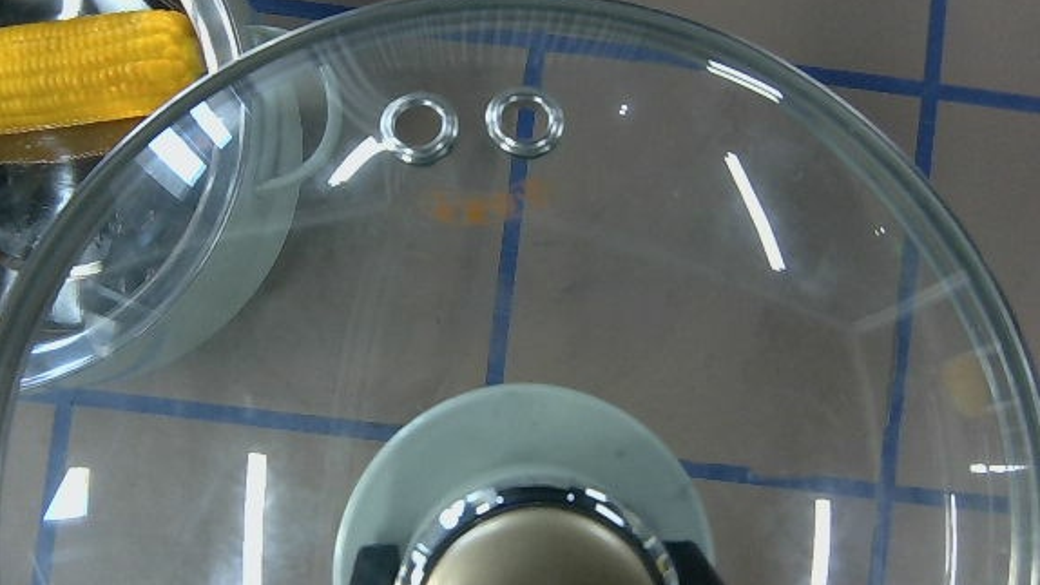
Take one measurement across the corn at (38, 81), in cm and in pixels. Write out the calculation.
Actual size ≈ 4.8 cm
Edges: (31, 23), (45, 129)
Size in the image = sqrt((45 - 31)^2 + (129 - 23)^2) = 107 px
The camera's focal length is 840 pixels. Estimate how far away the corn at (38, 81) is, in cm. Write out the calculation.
Distance = focal length * actual size / size in the image = 840 * 4.8 / 107 = 37.7 cm
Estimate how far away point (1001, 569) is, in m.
0.194
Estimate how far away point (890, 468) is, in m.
0.440
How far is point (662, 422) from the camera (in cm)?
46.7
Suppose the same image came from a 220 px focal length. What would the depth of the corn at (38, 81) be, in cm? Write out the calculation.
Distance = focal length * actual size / size in the image = 220 * 4.8 / 107 = 9.9 cm
